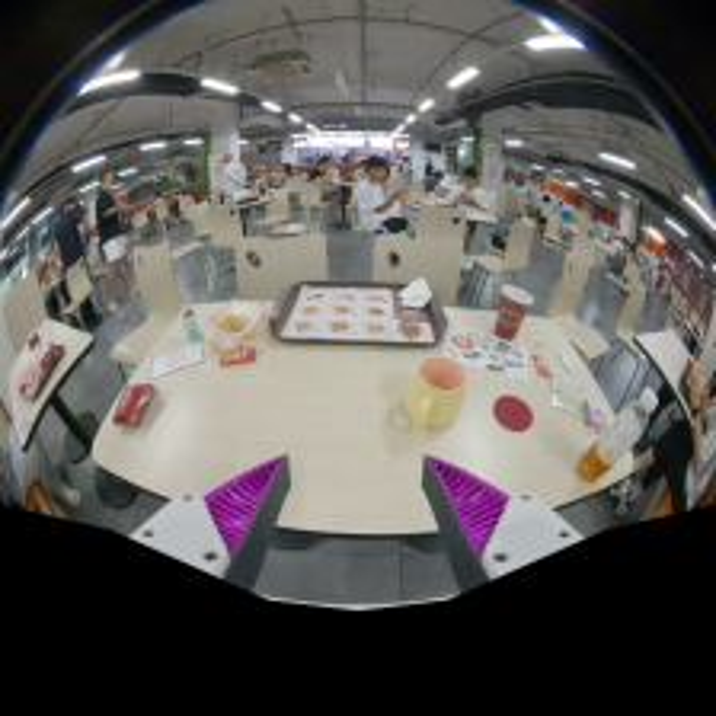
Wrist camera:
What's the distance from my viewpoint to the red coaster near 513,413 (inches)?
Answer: It's about 19.2 inches away.
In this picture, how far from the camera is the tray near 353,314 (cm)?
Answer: Approximately 73.1 centimetres.
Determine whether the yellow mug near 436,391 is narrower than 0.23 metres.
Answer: Yep
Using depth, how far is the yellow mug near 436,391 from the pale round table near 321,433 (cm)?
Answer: Around 20.2 centimetres, point to point.
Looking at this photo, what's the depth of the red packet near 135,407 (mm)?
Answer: It's roughly 430 millimetres from the lens.
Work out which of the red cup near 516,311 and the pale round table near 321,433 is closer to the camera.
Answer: the pale round table
